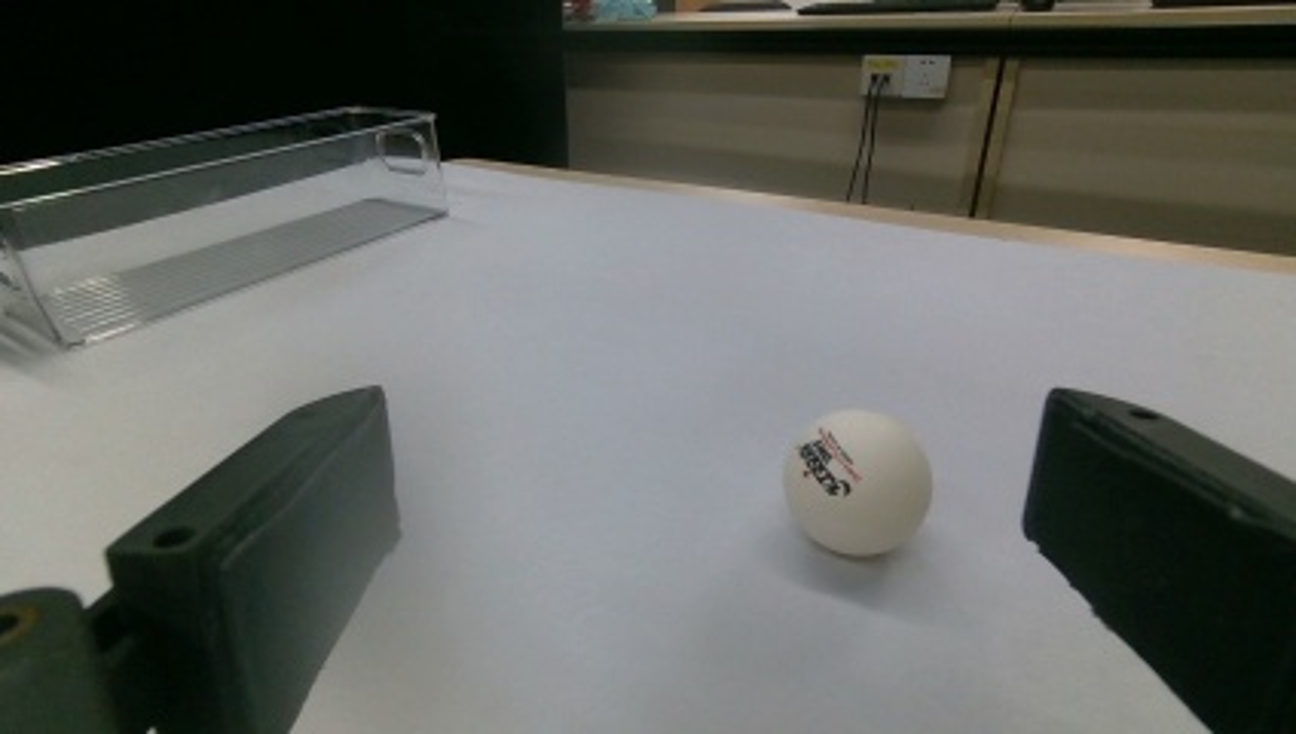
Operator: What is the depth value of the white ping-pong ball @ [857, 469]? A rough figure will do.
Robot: It's roughly 7 inches from the lens.
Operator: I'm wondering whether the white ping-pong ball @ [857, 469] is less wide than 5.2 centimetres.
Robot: yes
